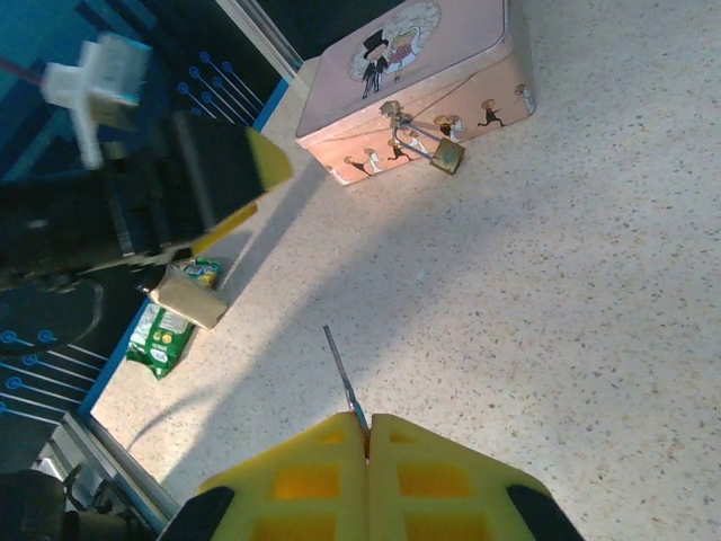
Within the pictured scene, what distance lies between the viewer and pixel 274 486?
2.70 inches

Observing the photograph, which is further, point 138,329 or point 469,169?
point 138,329

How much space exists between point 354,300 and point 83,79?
0.28 metres

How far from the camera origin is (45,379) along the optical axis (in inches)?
25.54

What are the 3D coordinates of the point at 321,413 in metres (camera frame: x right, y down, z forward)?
(-0.036, 0.122, 0.389)

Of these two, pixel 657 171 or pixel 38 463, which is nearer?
pixel 657 171

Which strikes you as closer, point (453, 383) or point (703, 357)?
point (703, 357)

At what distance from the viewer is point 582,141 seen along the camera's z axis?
0.38m

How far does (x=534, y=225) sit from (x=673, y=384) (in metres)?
0.15

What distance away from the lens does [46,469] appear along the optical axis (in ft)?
2.03

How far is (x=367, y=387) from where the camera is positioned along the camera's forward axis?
1.229 feet

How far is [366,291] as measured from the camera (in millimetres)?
433

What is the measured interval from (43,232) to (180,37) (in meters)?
0.65

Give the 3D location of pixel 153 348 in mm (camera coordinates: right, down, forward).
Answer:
(-274, 97, 577)

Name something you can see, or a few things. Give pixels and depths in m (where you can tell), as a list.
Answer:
- key [344,378]
- pink tin [416,56]: 0.433 m
- table [587,293]: 0.308 m

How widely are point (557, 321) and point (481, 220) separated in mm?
122

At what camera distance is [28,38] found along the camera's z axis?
1.929 feet

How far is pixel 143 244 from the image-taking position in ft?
0.72
